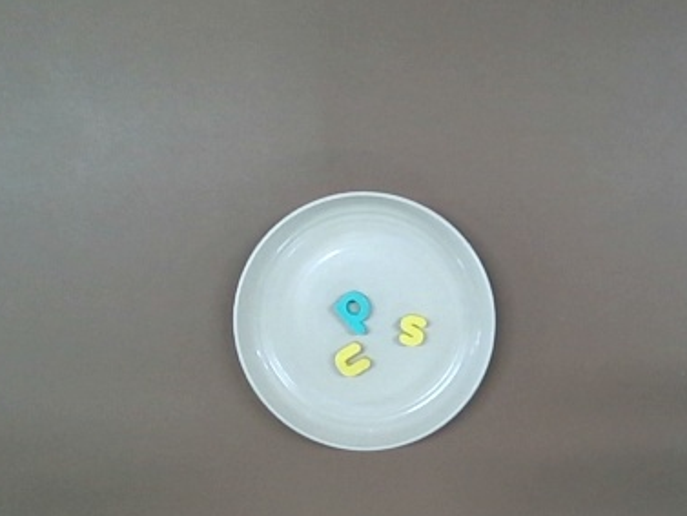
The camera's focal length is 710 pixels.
> Measure the straight-line distance from the spot at (281,361) to the spot at (498,433). I need it in mm. Just the number.
183
> How distant is the spot at (174,20) from the spot at (101,172) (mm)? Just the number.
128
> How far is the spot at (212,11) from me, looking through this camera (mm)? Just the number.
561
